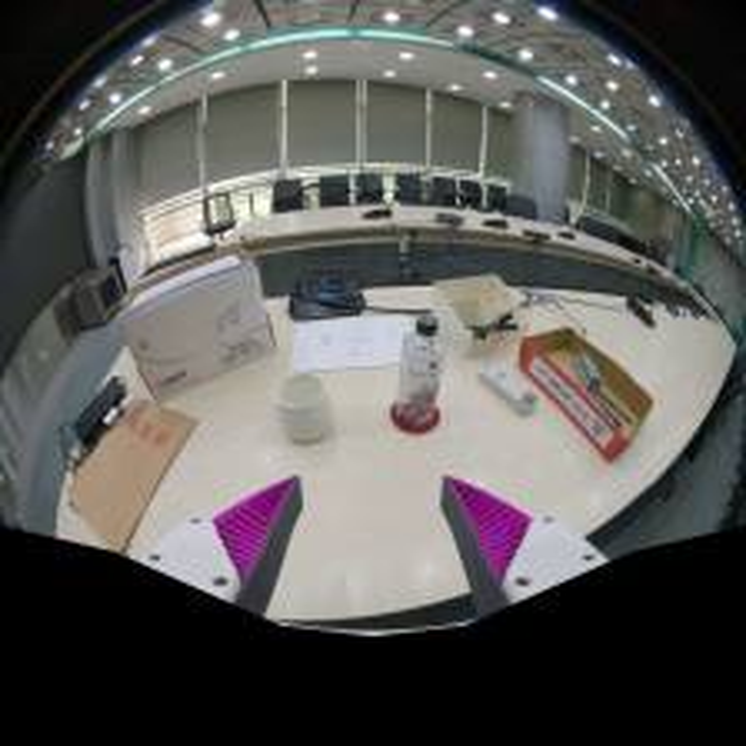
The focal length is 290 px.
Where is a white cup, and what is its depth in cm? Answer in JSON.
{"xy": [304, 407], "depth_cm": 41.9}
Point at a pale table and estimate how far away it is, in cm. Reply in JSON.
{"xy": [384, 501], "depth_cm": 39.2}
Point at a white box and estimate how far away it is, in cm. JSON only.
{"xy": [201, 328], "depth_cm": 50.1}
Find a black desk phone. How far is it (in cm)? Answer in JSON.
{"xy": [328, 298], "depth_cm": 77.1}
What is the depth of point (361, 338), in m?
0.701
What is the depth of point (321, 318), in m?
0.763
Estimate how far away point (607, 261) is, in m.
2.028
